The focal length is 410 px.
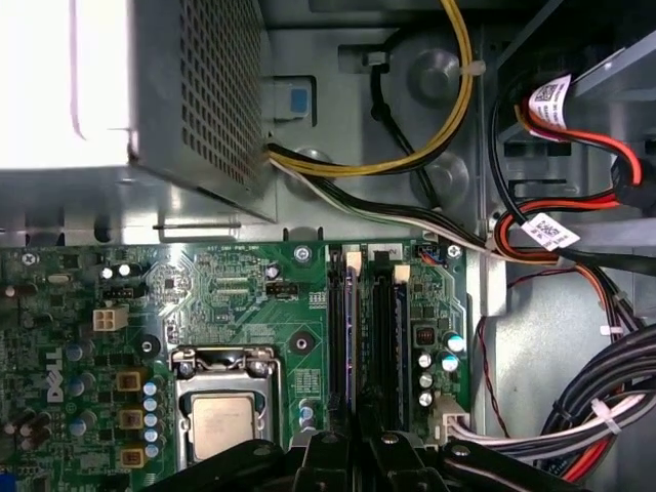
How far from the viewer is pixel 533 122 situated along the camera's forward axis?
14.5cm

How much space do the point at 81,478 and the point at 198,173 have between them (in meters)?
0.19

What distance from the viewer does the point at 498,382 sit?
0.21 metres

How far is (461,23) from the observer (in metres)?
0.14

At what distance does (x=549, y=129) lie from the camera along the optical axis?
13.8cm

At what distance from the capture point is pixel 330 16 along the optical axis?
0.646 ft

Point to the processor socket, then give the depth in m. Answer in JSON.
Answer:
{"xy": [227, 420], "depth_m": 0.190}

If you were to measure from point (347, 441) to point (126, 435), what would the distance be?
0.14 m

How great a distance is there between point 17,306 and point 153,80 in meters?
0.19

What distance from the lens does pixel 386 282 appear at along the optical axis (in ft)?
0.61

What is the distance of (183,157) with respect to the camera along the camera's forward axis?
7.4 centimetres

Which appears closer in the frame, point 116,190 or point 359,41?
point 116,190

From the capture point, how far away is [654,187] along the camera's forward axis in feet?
0.39

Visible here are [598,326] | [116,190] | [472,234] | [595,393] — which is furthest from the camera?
[598,326]

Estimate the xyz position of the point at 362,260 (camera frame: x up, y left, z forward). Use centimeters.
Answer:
(-0.4, -1.7, 18.9)

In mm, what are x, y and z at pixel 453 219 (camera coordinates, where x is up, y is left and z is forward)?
(16, -63, 201)

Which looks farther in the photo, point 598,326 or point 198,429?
point 598,326

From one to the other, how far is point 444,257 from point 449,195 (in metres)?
0.03
